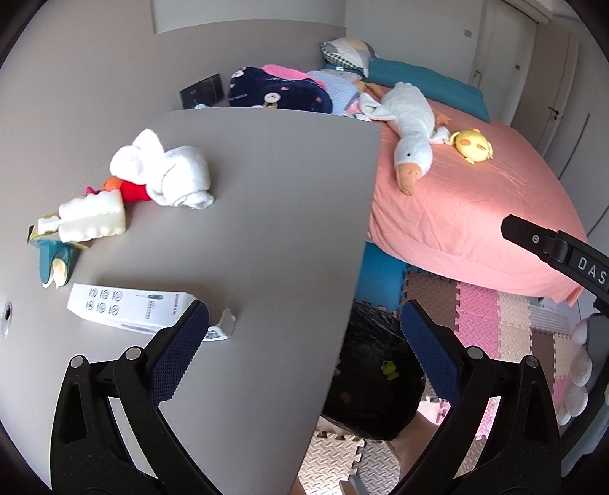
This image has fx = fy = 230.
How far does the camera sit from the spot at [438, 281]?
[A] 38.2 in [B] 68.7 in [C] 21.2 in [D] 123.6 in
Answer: [A] 38.2 in
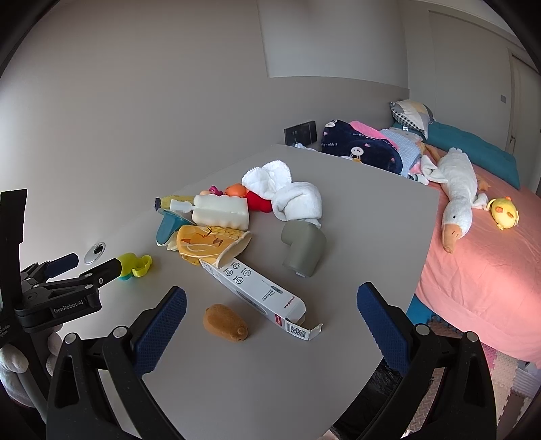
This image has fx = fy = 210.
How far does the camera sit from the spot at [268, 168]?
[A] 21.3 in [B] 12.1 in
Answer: [B] 12.1 in
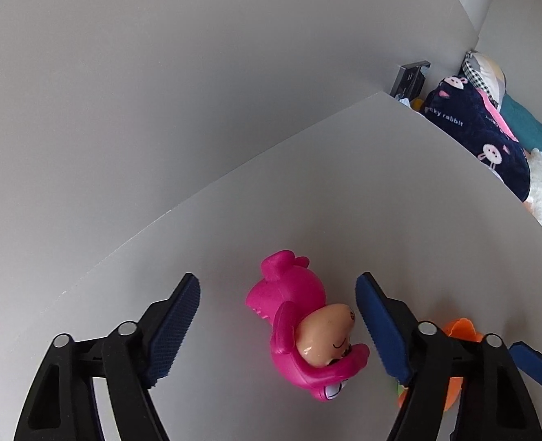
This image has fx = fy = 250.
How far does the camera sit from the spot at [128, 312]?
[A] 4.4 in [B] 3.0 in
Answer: [A] 4.4 in
